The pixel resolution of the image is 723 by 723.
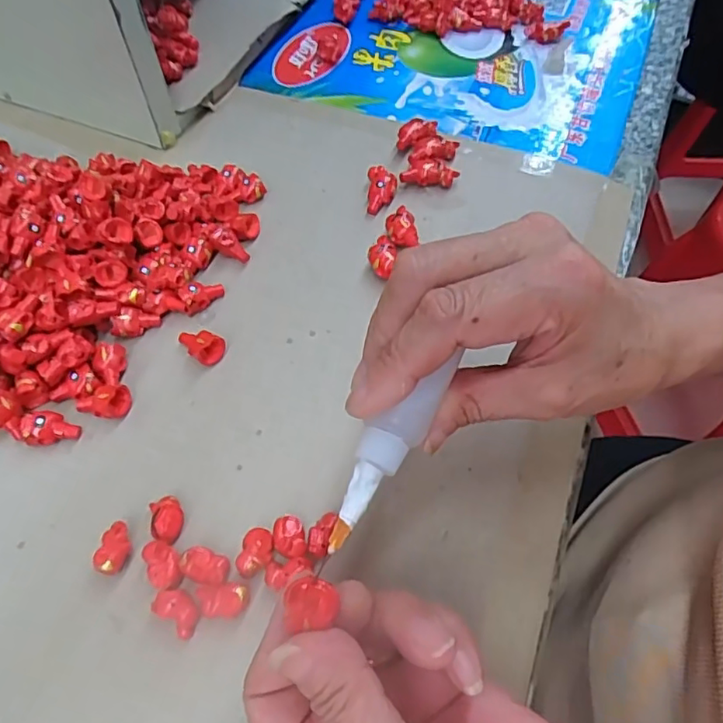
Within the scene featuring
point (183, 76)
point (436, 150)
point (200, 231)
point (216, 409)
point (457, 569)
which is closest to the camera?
point (457, 569)

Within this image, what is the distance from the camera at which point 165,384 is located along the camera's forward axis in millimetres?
302

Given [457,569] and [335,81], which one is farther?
[335,81]

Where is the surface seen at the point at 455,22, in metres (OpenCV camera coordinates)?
(0.079, -0.287, 0.472)

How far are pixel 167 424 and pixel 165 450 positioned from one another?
0.015m

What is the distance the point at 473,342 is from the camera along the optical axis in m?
0.178

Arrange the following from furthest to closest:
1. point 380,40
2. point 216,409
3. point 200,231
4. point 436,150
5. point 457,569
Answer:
1. point 380,40
2. point 436,150
3. point 200,231
4. point 216,409
5. point 457,569

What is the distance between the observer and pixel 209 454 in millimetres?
280

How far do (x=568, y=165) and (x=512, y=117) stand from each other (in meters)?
0.060

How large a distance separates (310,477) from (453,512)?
6.9cm

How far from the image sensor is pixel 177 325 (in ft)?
1.050

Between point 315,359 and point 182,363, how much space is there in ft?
0.237

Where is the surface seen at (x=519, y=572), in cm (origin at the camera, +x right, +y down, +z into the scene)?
(7.1, 9.5, 25.6)

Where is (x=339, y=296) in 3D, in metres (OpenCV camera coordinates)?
(-0.013, -0.038, 0.328)

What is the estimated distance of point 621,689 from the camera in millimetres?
250

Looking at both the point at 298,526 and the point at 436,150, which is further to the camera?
the point at 436,150

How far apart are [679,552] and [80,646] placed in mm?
278

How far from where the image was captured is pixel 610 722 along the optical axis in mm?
248

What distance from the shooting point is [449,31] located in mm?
469

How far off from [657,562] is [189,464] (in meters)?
0.236

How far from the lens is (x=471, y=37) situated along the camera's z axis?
18.57 inches

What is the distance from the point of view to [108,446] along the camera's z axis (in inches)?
11.17
